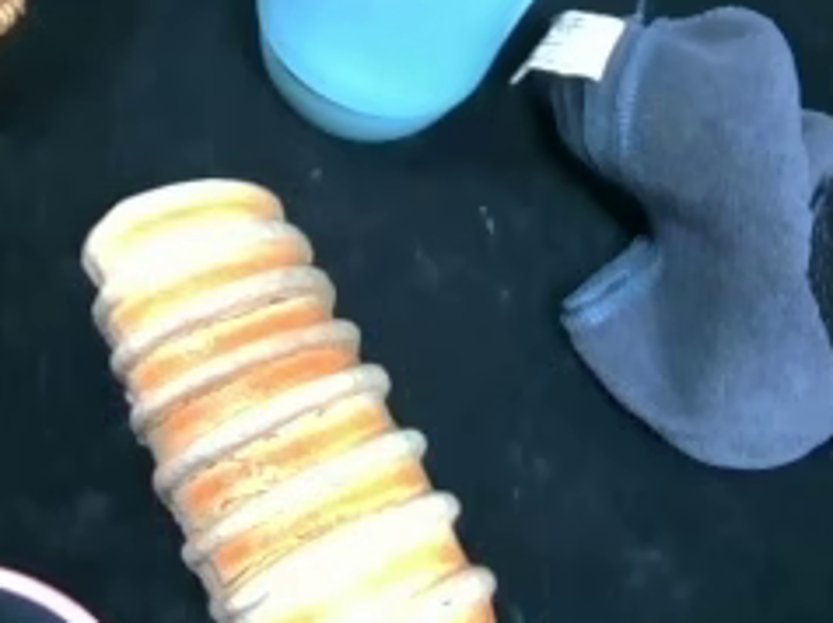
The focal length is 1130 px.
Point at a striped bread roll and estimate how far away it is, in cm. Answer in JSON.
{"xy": [313, 516], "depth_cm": 25.8}
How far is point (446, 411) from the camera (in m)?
0.32
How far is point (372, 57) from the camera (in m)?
0.32
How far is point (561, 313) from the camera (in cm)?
34.3
